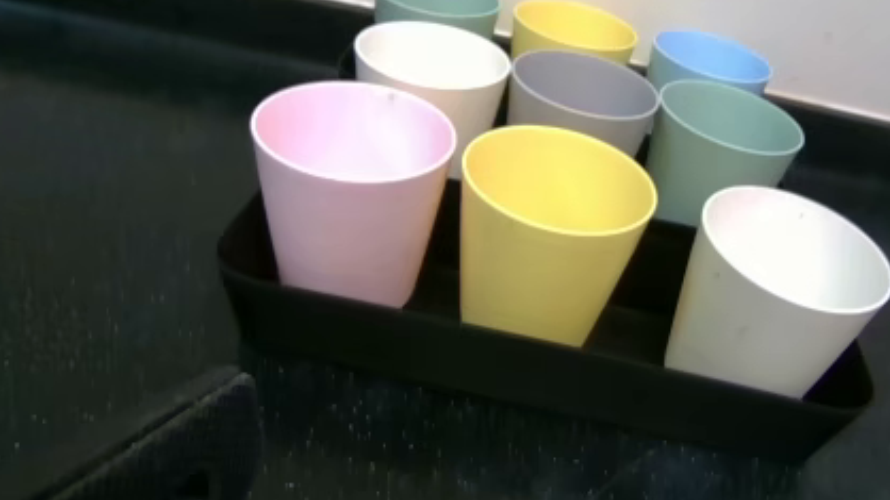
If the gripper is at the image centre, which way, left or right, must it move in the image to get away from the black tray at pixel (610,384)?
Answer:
left
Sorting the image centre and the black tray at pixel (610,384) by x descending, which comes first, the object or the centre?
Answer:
the object
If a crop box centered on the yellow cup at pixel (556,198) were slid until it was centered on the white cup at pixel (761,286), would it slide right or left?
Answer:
right
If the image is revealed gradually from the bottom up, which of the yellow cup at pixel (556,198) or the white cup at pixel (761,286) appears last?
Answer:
the yellow cup
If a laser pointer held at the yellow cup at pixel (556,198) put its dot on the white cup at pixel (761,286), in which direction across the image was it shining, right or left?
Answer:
right
